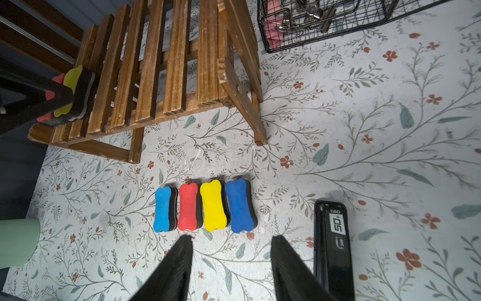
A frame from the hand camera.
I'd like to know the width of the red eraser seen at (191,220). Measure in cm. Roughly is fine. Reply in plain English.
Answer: 4 centimeters wide.
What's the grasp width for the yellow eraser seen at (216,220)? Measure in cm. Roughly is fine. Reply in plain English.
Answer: I'd put it at 4 centimeters.
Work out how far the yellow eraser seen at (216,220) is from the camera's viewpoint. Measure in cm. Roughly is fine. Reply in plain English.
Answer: Roughly 26 centimeters.
